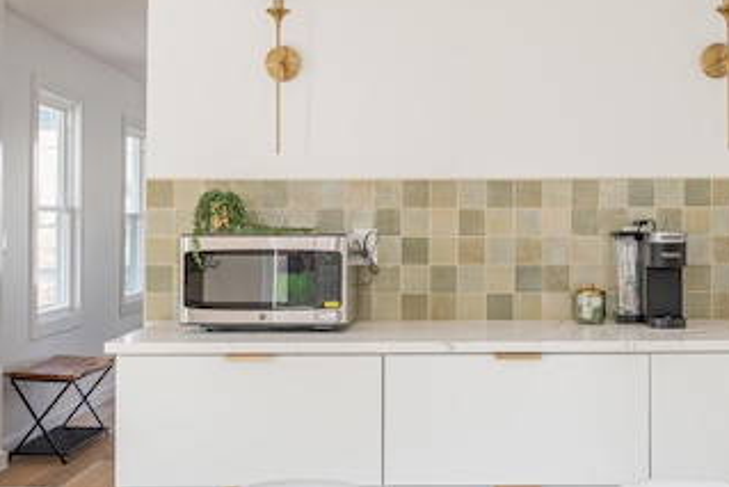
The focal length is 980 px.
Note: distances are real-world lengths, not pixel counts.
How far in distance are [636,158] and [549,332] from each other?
2.72 ft

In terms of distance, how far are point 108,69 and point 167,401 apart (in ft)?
14.9

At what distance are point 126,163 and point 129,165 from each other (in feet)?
0.56

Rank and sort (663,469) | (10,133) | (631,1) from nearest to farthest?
(663,469) → (631,1) → (10,133)

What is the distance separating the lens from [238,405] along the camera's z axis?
9.16 feet

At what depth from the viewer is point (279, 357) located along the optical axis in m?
2.79

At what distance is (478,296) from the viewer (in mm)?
3450

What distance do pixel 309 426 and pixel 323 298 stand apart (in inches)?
17.5

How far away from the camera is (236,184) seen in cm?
354

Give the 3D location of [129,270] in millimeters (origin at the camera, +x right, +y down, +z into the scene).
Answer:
(-1718, 216, 7627)

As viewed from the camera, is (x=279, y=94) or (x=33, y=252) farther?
(x=33, y=252)

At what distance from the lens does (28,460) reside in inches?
211

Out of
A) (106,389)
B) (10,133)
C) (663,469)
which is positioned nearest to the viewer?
(663,469)

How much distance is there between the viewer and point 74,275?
252 inches

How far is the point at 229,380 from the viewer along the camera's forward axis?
280 centimetres

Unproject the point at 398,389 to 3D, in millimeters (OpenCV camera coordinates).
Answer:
(96, 407, 2730)

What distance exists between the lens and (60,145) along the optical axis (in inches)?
248

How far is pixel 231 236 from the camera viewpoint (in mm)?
3105

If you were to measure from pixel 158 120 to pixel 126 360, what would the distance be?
1041 millimetres

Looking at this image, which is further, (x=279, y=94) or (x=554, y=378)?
(x=279, y=94)

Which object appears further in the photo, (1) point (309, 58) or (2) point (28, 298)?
(2) point (28, 298)

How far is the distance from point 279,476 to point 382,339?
0.47 metres

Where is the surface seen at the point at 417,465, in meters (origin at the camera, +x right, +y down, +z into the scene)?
(0.15, 0.62, 2.71)
